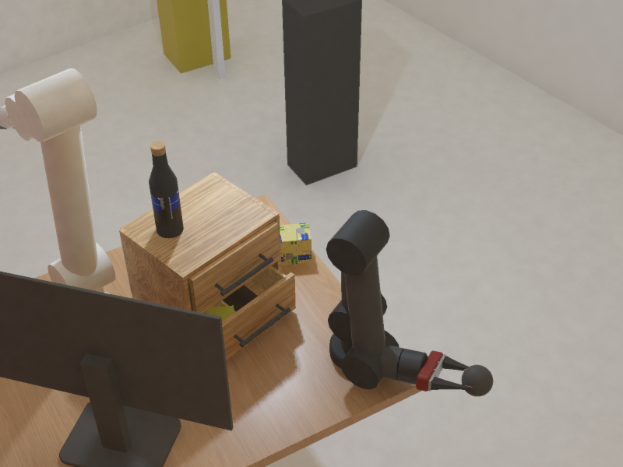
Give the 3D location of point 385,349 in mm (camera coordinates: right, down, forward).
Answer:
(161, 250, 2026)

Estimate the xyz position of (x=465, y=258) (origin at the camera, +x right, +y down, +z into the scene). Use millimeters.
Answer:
(589, 97, 3581)

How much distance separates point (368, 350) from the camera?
6.579 ft

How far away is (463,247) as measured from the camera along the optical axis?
11.899 feet

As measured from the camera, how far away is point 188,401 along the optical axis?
1.80m

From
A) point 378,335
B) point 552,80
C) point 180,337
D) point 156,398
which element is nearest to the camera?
point 180,337

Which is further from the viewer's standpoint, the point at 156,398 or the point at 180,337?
the point at 156,398

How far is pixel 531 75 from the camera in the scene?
14.623 feet

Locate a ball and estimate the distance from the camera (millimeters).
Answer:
(477, 380), 1946 millimeters

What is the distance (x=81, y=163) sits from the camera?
1.85m

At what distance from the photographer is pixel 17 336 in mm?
1817

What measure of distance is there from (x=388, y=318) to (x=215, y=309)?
4.286 feet

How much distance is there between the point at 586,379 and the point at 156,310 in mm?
1947

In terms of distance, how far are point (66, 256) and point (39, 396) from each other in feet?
1.05

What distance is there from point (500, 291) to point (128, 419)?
5.968ft

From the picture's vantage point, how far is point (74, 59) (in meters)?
4.68

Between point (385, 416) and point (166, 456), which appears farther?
point (385, 416)

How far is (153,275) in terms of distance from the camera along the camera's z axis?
6.762ft
